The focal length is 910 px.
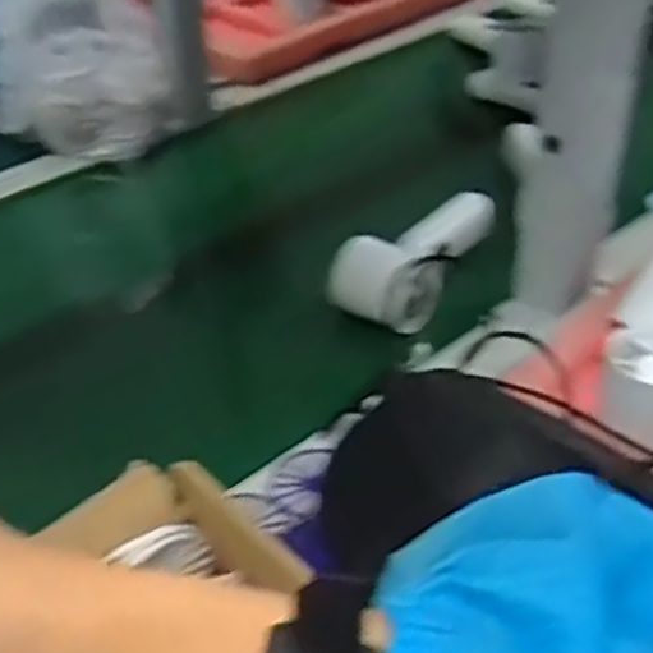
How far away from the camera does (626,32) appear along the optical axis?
0.497 m

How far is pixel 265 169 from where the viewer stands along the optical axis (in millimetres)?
1331

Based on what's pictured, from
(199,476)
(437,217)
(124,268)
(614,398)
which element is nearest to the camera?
(199,476)

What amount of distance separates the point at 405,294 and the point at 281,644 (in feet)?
1.136

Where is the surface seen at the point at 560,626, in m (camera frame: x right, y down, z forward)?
(0.061, 0.079, 0.243)

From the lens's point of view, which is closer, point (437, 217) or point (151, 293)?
point (437, 217)

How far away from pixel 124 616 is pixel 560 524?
128mm

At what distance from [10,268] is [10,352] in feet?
0.333

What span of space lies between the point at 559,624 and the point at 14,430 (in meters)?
0.908

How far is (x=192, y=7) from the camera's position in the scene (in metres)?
0.800

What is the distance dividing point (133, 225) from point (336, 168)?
43.1 cm

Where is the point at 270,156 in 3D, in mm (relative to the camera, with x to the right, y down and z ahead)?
(-83, -249, 1319)

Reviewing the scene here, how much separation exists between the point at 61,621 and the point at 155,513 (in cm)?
16.9

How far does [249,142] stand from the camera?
1306 millimetres

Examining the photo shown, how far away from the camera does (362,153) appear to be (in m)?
1.298

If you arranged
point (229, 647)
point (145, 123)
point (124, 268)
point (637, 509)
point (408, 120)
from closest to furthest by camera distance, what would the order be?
point (229, 647)
point (637, 509)
point (145, 123)
point (124, 268)
point (408, 120)

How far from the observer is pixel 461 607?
0.261 meters

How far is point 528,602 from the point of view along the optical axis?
250 mm

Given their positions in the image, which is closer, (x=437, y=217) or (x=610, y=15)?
(x=610, y=15)

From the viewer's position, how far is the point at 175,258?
99.4 centimetres

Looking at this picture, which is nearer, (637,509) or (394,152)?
(637,509)

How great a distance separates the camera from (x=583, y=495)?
28.8cm

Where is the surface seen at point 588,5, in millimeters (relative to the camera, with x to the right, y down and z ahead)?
(144, -176, 499)
